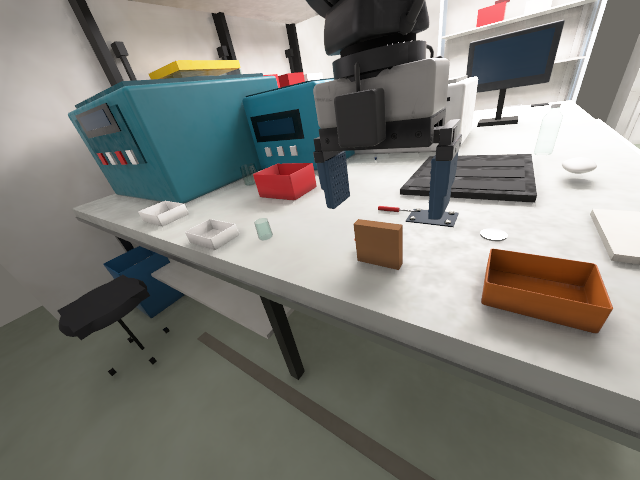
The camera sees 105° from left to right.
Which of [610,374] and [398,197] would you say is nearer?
[610,374]

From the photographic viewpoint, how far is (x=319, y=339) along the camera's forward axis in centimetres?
159.2

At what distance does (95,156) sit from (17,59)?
2.424 feet

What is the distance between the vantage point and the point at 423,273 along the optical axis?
0.62 metres

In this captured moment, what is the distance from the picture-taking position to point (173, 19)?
7.801 feet

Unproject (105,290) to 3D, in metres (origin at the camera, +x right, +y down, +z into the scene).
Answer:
(-1.359, 0.320, 1.555)

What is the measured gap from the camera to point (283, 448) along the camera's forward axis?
1.12m

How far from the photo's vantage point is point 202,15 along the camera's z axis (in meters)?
2.58

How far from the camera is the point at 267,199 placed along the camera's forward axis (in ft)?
4.30

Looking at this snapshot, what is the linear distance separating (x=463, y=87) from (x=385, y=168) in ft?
1.86

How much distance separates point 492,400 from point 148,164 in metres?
2.17

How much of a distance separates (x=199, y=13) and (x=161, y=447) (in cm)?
367.2

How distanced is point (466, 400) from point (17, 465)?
2265mm

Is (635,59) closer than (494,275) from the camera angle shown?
No

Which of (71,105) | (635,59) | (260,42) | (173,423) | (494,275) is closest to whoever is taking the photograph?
(494,275)

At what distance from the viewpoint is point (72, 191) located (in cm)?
199.6

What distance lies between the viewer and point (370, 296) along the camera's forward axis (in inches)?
22.79

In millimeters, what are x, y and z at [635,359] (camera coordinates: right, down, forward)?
(481, 182, 374)

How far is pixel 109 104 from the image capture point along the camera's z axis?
4.298ft

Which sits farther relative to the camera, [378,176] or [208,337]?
[208,337]

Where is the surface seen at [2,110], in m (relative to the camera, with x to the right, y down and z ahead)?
(-2.144, -0.875, 1.658)

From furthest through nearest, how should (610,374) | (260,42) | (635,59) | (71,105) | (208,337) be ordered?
1. (635,59)
2. (260,42)
3. (71,105)
4. (208,337)
5. (610,374)

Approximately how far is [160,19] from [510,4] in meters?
4.66
